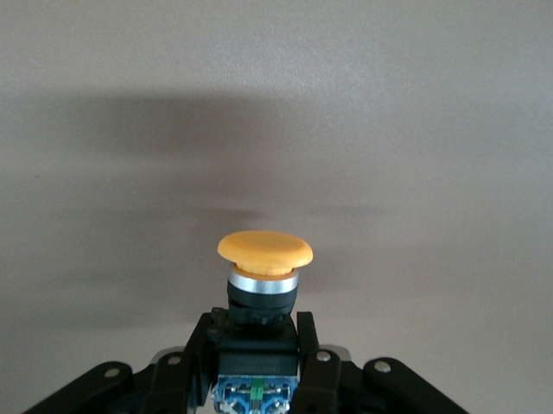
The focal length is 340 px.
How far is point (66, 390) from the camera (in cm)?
9.9
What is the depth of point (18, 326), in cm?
20.4
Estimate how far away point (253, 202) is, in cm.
19.4
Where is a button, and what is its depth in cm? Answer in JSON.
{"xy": [260, 252], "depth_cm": 13.3}
